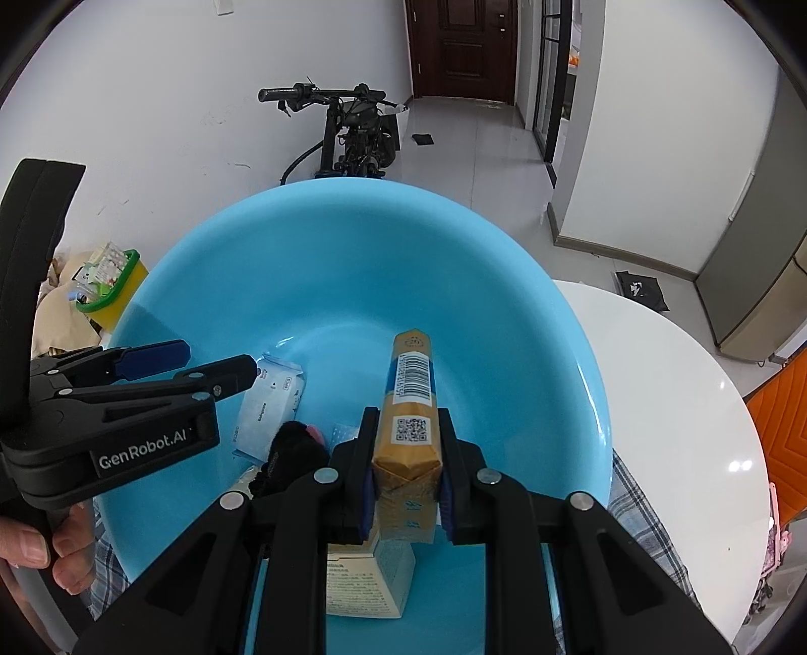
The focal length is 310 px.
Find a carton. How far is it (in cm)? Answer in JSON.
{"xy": [407, 458], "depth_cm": 8.2}
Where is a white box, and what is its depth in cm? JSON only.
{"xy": [368, 576], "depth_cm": 12.7}
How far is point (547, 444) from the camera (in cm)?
11.5
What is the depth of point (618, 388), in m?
0.248
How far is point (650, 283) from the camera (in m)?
1.152
